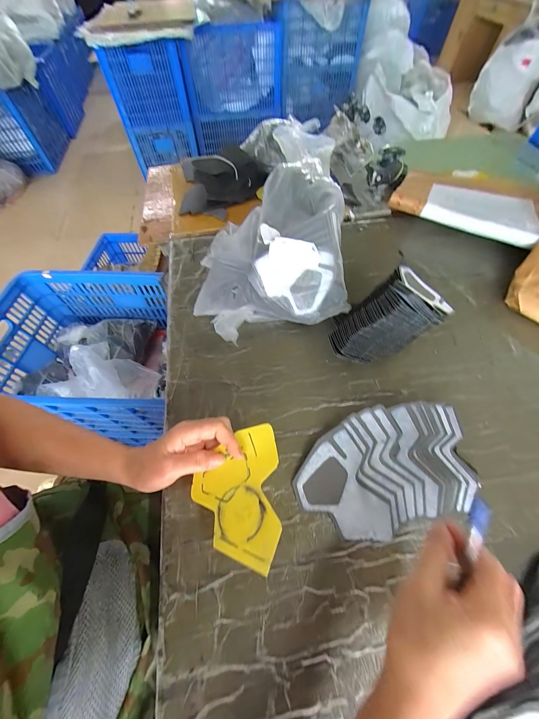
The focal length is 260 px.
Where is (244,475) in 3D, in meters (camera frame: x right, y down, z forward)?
(-0.027, 0.124, 0.275)

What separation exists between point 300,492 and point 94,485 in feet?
0.928

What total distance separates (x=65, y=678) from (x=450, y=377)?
54.6 cm

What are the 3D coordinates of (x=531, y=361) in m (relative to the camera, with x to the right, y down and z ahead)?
(0.417, 0.003, 0.409)

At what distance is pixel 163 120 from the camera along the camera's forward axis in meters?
2.011

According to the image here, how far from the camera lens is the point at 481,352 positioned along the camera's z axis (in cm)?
41.3

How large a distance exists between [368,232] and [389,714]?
0.623 meters

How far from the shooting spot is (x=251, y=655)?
0.792 ft

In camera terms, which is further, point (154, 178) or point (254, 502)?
point (154, 178)

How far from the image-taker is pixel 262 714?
22.4cm

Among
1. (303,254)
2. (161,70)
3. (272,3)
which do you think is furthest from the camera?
(161,70)

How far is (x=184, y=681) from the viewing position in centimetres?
23.1

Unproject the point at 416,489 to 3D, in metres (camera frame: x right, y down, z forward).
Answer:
(0.169, 0.149, 0.294)

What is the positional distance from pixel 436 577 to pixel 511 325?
1.432 ft

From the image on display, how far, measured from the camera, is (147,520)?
0.354m

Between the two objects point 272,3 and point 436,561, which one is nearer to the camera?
point 436,561

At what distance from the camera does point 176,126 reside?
1.949 meters

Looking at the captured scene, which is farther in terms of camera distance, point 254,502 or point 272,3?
point 272,3

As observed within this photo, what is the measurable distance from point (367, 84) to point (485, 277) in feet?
6.085

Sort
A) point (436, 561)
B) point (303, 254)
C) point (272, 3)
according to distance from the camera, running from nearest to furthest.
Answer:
point (436, 561) → point (303, 254) → point (272, 3)

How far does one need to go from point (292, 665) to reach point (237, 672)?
0.051 m

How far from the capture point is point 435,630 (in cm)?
18.1

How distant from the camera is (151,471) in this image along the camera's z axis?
257 millimetres
